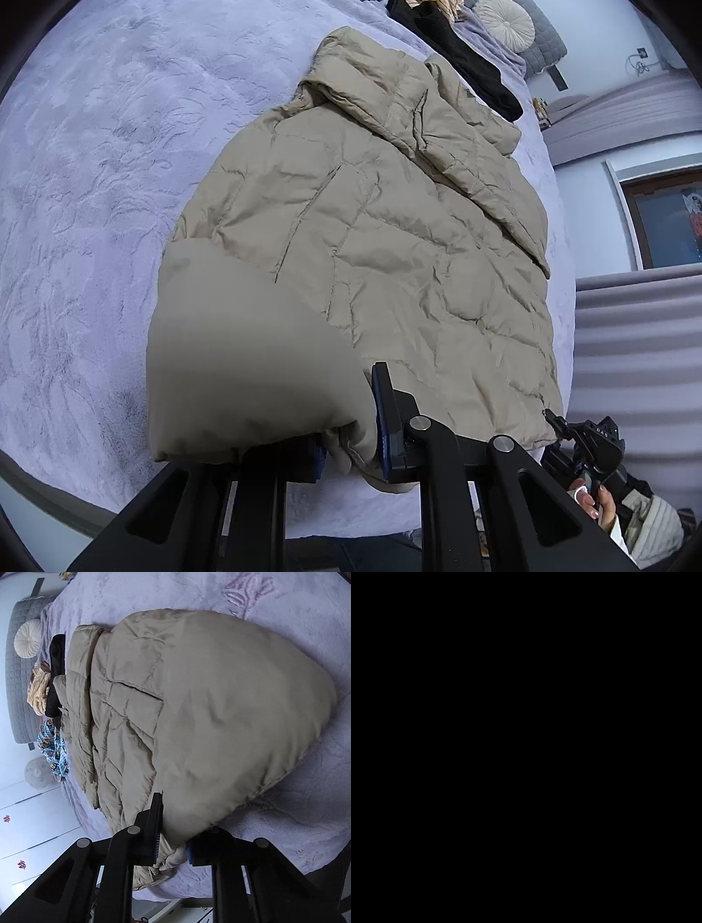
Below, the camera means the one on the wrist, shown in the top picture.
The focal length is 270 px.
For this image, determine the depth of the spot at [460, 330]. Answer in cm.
~23.0 cm.
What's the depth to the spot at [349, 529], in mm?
~163 mm.
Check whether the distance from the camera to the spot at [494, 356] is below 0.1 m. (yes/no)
No.
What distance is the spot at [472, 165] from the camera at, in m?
~0.308 m.
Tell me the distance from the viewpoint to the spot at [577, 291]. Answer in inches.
~36.3 in.
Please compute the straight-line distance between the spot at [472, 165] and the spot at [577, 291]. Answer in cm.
~107.5 cm.
